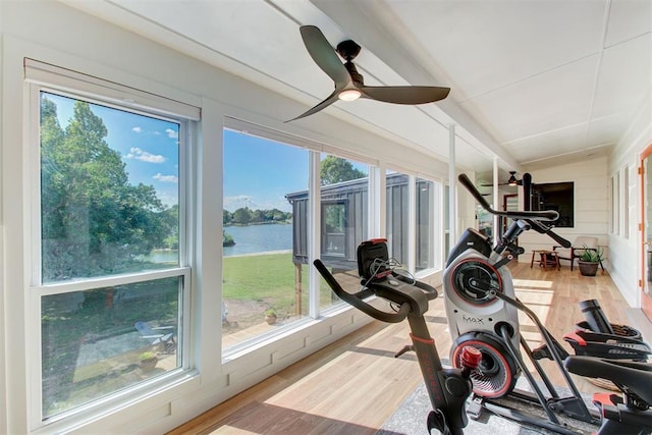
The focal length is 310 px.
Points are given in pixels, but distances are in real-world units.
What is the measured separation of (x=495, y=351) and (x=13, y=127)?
2.98 metres

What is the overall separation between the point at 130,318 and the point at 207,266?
540 mm

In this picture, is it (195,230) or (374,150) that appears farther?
(374,150)

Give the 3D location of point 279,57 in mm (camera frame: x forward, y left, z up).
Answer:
(2045, 309, 1065)

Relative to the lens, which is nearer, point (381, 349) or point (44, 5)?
point (44, 5)

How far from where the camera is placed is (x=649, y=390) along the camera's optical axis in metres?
0.94

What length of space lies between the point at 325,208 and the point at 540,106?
9.11 ft

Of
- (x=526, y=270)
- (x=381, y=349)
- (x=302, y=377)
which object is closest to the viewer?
(x=302, y=377)

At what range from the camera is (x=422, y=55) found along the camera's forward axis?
225 cm

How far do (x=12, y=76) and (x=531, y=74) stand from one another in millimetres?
3553

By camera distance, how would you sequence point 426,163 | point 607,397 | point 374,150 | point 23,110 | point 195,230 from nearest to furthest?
point 607,397 < point 23,110 < point 195,230 < point 374,150 < point 426,163

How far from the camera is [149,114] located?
199 cm

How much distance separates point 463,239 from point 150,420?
95.4 inches

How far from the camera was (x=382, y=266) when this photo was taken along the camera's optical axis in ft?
4.99

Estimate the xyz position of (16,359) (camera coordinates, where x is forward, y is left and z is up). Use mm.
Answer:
(1438, 1448, -663)

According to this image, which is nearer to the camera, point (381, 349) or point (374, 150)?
point (381, 349)

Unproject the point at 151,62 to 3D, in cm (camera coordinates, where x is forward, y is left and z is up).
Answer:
(187, 107, 94)

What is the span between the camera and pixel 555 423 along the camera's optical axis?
5.89 feet

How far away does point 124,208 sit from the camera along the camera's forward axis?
1.91 meters

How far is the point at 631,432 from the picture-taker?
1019 mm

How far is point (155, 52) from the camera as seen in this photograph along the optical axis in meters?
1.88

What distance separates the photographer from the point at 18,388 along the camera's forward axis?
1447 mm

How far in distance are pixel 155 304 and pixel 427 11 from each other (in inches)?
96.9
